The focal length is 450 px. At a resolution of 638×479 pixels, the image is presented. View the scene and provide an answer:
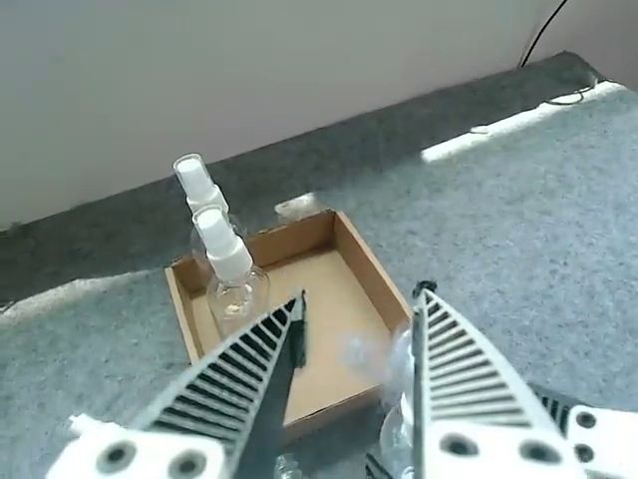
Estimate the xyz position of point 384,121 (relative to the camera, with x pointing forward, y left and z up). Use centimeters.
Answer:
(54.6, -8.0, 14.2)

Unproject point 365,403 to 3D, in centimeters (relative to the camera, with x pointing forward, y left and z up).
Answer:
(30.6, -3.2, -11.2)

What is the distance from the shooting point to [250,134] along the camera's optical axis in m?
0.496

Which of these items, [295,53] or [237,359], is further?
[295,53]

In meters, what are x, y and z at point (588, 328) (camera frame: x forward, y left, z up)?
(0.359, -0.215, -0.072)

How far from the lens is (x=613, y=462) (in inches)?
4.91

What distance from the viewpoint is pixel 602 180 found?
47.6cm

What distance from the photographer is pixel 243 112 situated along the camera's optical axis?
47.3cm

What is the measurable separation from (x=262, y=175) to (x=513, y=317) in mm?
280

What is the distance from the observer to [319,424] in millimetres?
300

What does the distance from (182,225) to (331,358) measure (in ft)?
0.649

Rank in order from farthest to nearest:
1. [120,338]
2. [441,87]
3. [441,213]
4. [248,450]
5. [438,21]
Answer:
[441,87] > [438,21] > [441,213] > [120,338] > [248,450]

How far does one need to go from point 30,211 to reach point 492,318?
0.431 meters

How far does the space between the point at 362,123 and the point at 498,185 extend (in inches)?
6.90

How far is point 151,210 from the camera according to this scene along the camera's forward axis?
0.448 meters

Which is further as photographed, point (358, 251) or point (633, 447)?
point (358, 251)

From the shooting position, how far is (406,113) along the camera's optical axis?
557 mm

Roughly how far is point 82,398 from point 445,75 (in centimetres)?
53.1

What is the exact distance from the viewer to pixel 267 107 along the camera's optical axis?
48.3 cm

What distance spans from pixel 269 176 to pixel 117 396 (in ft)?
0.839

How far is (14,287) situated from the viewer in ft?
1.269

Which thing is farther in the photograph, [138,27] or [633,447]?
[138,27]

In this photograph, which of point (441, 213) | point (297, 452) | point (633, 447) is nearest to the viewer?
point (633, 447)
